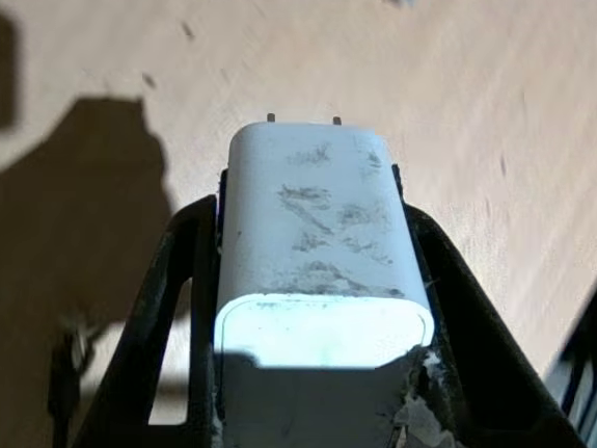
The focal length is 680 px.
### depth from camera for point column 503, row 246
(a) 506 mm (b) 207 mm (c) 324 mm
c

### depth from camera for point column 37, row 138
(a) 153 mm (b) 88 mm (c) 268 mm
c

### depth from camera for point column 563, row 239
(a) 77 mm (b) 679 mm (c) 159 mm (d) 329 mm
d

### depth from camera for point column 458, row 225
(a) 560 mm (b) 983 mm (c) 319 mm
c

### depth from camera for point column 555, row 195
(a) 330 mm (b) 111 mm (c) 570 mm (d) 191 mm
a

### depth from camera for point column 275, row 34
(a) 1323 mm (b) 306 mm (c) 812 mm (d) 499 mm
b

